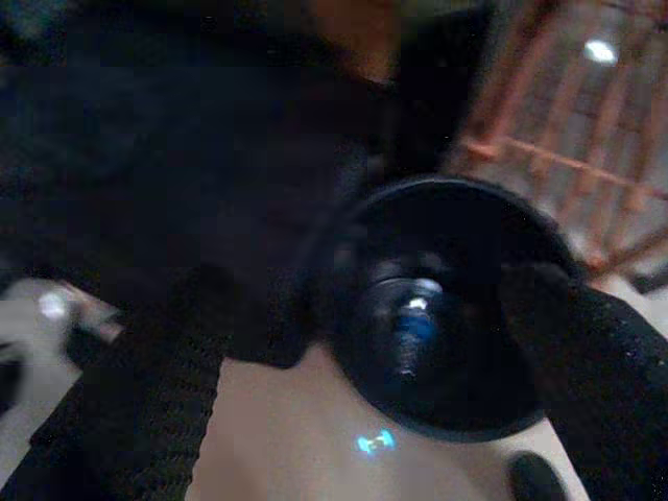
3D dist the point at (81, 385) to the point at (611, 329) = 3.3 in
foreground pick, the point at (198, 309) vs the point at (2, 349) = the point at (198, 309)
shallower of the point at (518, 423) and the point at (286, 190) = the point at (518, 423)
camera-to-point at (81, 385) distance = 2.5 in
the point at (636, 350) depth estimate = 2.5 in
